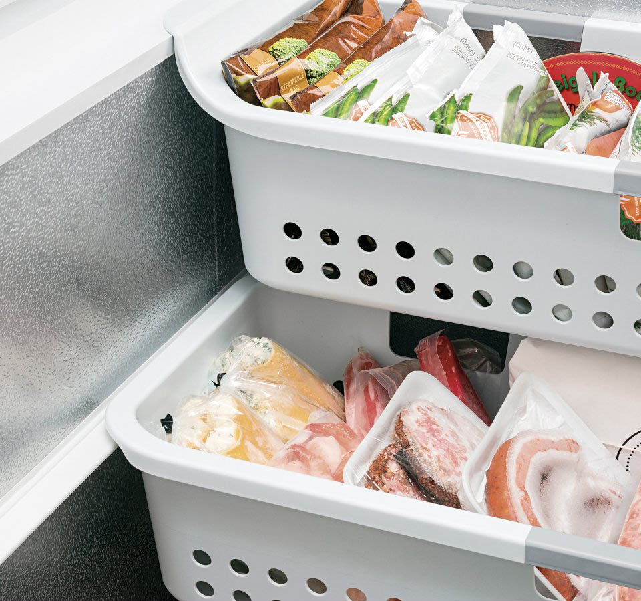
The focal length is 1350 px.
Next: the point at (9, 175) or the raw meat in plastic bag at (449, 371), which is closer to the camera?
point at (9, 175)
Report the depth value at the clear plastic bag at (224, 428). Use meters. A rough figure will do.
1.6
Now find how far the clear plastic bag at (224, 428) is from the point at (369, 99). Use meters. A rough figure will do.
0.4
